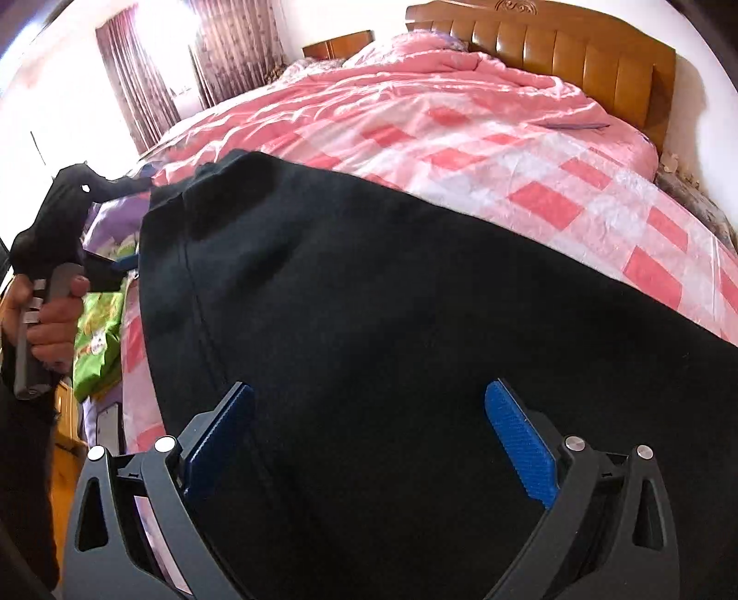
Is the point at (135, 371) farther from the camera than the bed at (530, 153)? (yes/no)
No

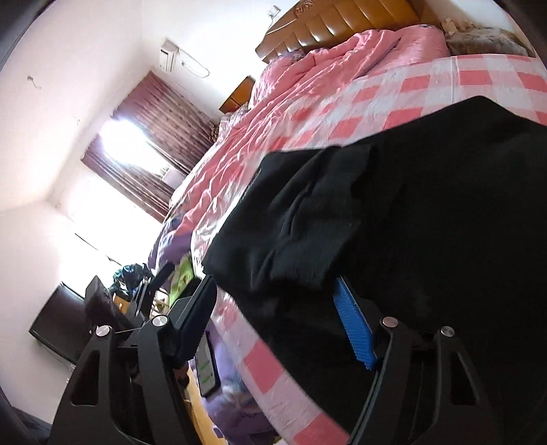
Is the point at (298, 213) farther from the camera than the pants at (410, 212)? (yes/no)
Yes

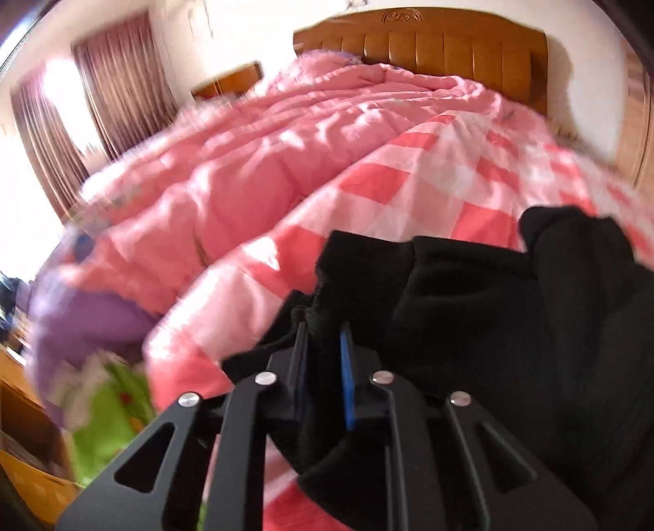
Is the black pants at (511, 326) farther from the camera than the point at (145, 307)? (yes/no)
No

